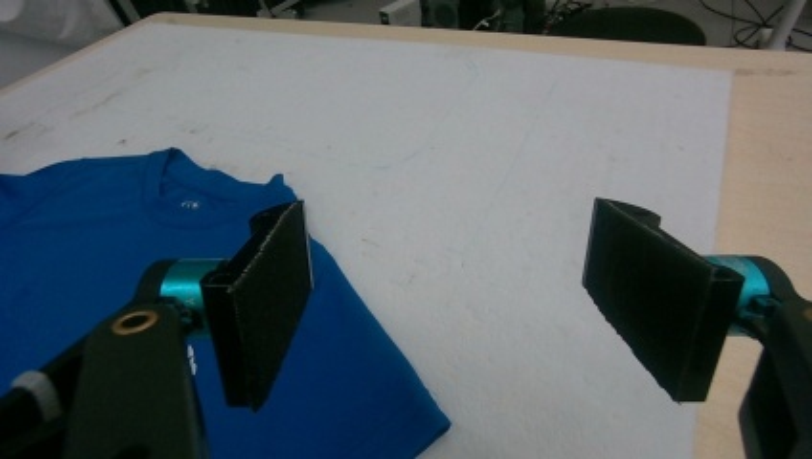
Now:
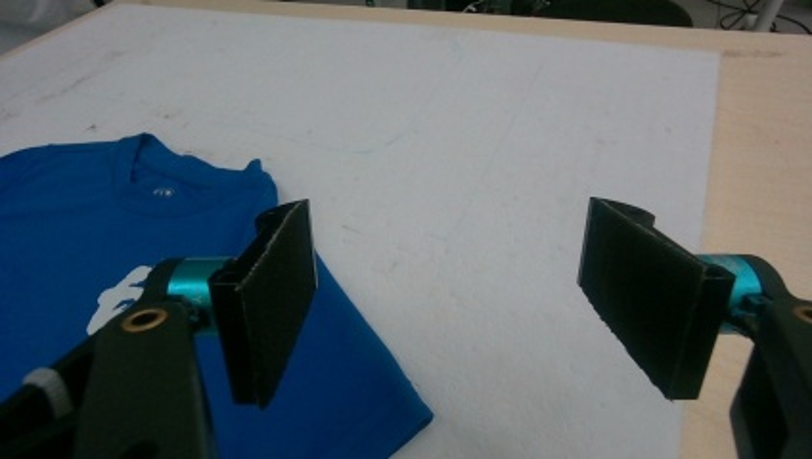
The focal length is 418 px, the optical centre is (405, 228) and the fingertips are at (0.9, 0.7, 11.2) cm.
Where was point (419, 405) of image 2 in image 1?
[437, 414]
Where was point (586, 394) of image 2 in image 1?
[600, 406]
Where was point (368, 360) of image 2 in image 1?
[387, 370]
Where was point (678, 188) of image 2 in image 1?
[691, 204]
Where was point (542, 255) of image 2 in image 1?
[556, 269]
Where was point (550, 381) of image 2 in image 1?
[564, 392]
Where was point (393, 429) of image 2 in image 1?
[410, 437]
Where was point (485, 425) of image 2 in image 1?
[501, 434]
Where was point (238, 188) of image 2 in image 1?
[261, 201]
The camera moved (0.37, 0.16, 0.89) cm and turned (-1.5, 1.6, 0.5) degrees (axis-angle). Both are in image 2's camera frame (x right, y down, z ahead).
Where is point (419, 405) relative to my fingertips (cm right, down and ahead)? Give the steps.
Match in image 1: (437, 414)
Lens distortion: small
Without the rotation = (437, 414) rotated by (1.5, -1.6, -0.5) degrees = (427, 400)
Disparity in x = 427 - 419 = 8 px, too small to triangulate
Depth: about 17.4 cm
Right of the camera = (x - centre x) * depth / focal length = (419 - 405) * 17.4 / 418 = 0.6 cm
Down from the camera = (y - centre y) * depth / focal length = (405 - 228) * 17.4 / 418 = 7.4 cm
Offset = (right, down, depth) - fingertips = (0.6, 7.4, 17.4) - (0.9, 0.7, 11.2) = (-0.3, 6.7, 6.2) cm
If I closed now, would that point be between the fingertips? no
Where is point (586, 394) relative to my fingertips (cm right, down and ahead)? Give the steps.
Match in image 1: (600, 406)
Lens distortion: small
Without the rotation = (600, 406) rotated by (1.5, -1.6, -0.5) degrees = (585, 389)
Disparity in y = 389 - 394 = -5 px, too small to triangulate
Depth: about 17.2 cm
Right of the camera = (x - centre x) * depth / focal length = (586 - 405) * 17.2 / 418 = 7.4 cm
Down from the camera = (y - centre y) * depth / focal length = (394 - 228) * 17.2 / 418 = 6.8 cm
Offset = (right, down, depth) - fingertips = (7.4, 6.8, 17.2) - (0.9, 0.7, 11.2) = (6.5, 6.1, 6.0) cm
If I closed now, would that point be between the fingertips? no
